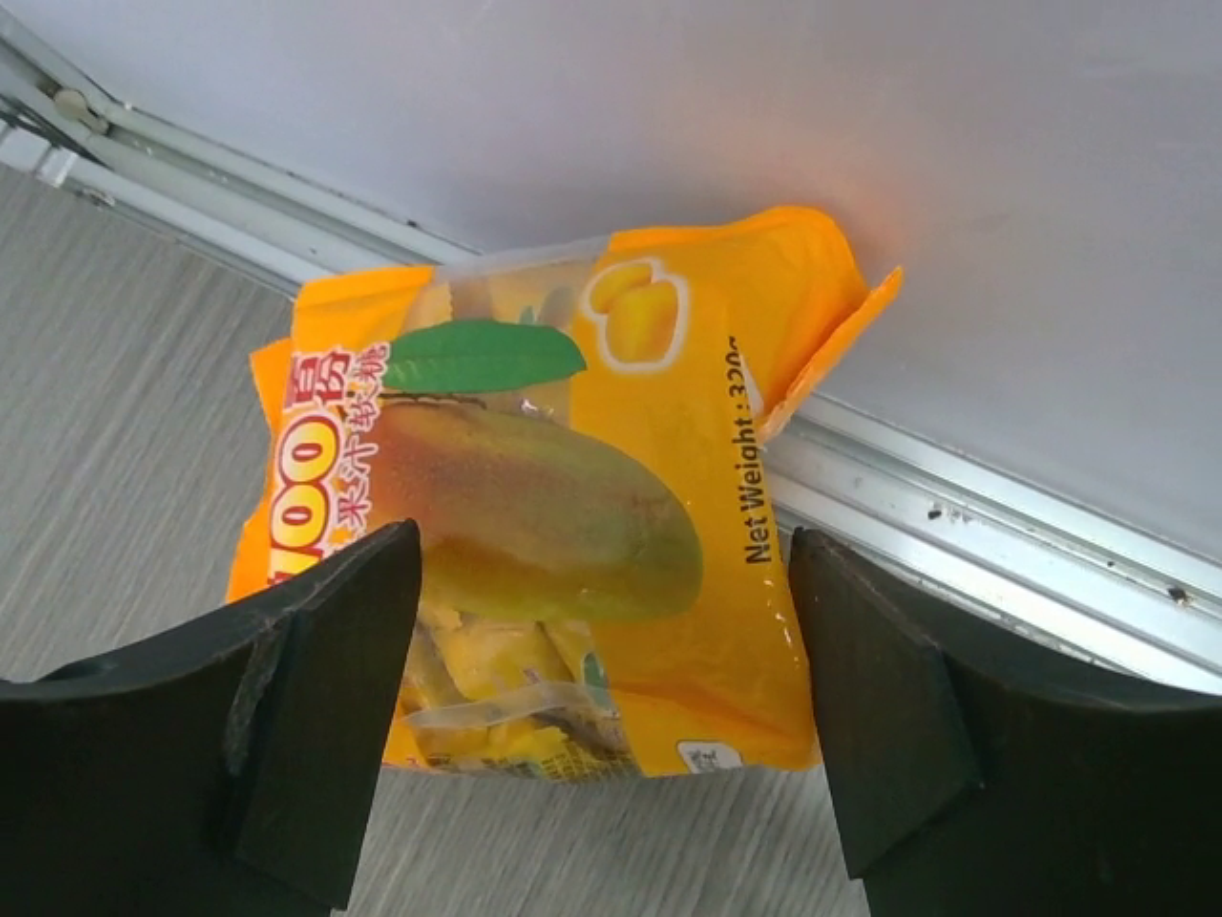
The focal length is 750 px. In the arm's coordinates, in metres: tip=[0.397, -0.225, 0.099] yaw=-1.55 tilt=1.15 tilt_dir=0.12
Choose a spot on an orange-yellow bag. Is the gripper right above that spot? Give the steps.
Orange-yellow bag: at (566, 409)
Going straight down, the gripper lands at: (600, 547)
Offset right in the picture ~ -0.006 m
Offset up in the picture ~ 0.027 m
Picture right, in the arm's axes = (cos(yaw), sin(yaw)) = (cos(-1.55), sin(-1.55)) = (0.021, -1.000)
Picture up, in the arm's axes = (-sin(yaw), cos(yaw)) = (1.000, 0.021)
Move = offset right * picture right + offset up * picture up = -0.006 * (0.021, -1.000) + 0.027 * (1.000, 0.021) = (0.027, 0.007) m
Target = tip + move = (0.397, -0.225) + (0.027, 0.007) = (0.424, -0.218) m
Length of the move = sqrt(0.027**2 + 0.007**2) = 0.028 m
Lined up (within 0.02 m)? 0.028 >= 0.02, so no
